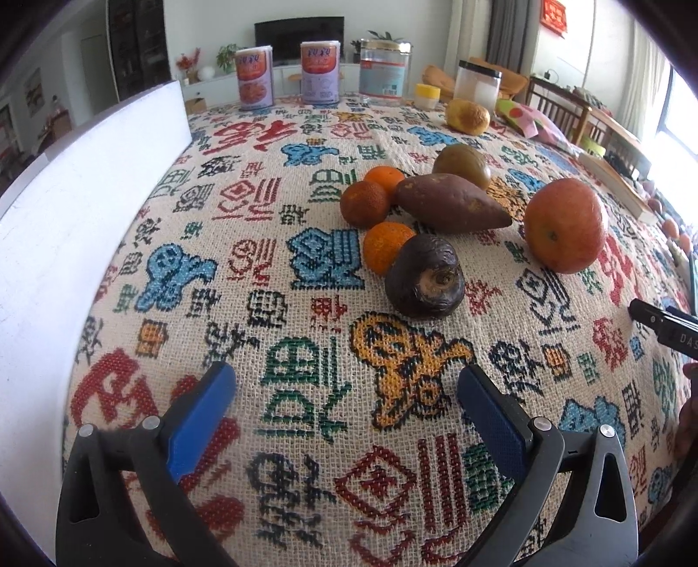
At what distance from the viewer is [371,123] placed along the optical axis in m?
0.32

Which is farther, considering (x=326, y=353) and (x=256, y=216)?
(x=256, y=216)

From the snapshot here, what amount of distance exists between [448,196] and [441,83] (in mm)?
2082

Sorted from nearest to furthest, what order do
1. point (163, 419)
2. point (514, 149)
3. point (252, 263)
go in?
1. point (163, 419)
2. point (252, 263)
3. point (514, 149)

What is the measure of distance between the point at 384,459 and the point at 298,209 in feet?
0.55

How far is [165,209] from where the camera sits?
0.19m

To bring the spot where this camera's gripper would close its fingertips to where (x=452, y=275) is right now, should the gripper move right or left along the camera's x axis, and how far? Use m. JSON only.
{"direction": "right", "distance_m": 0.050}

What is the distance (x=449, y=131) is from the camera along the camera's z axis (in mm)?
326

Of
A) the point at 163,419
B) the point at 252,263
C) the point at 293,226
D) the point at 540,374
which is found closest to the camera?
the point at 163,419

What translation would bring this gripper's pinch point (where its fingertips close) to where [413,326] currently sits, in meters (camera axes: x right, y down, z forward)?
(0.035, -0.016, 0.001)

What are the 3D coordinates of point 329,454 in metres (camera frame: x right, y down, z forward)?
(-0.006, 0.066, 0.094)

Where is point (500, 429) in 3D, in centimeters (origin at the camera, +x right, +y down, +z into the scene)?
(5.1, 4.6, 6.9)

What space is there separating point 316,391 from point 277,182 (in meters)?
0.18

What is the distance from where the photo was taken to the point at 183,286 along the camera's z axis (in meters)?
0.14

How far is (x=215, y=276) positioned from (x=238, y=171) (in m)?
0.13

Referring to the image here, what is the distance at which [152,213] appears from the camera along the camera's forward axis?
19.0 cm

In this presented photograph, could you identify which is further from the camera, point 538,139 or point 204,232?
point 538,139

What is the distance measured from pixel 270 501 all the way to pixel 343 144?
30.7 cm

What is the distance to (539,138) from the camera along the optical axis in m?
0.37

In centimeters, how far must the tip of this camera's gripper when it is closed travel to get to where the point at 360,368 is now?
1.5

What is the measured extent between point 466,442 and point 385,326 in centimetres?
6.9

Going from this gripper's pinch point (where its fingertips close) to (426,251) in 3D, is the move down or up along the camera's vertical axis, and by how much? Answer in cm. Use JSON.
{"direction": "up", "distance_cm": 5.1}

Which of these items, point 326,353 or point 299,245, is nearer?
point 326,353

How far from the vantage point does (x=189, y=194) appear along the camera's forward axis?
0.20 metres

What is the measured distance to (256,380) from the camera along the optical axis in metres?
0.11

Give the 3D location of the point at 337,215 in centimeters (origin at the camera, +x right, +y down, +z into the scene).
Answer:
(-0.6, -5.2, 18.4)

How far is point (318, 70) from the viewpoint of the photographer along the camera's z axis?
12.82 inches
